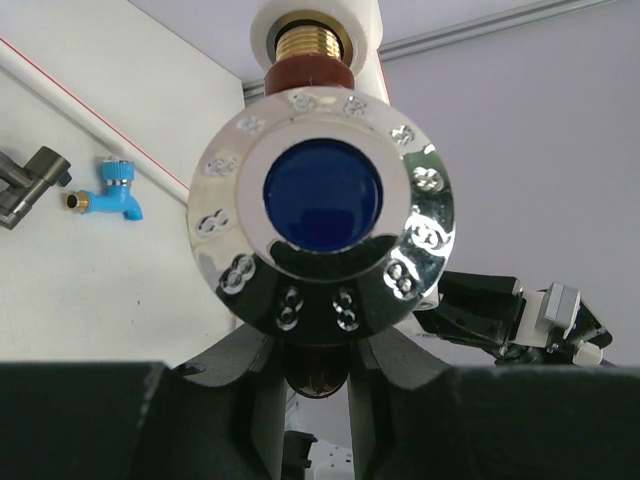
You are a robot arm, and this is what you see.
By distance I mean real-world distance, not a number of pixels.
Between the spot at pixel (167, 358) and the spot at pixel (225, 261), the distance is 572 mm.
Between the spot at pixel (358, 299) and the spot at pixel (7, 357), the distance is 444 mm.
Between the spot at pixel (234, 422) and the spot at pixel (462, 77), the distance is 962 mm.
Measured from the camera, the farther of the spot at pixel (358, 299) and the spot at pixel (234, 422) is the spot at pixel (358, 299).
Looking through the camera, the spot at pixel (167, 358) is about 583 mm away.
The spot at pixel (462, 77) appears at a camera distance of 868 mm.
Out of the spot at pixel (7, 357) and the spot at pixel (225, 261), closest to the camera is the spot at pixel (225, 261).
The depth of the spot at pixel (421, 195) is 79 mm.
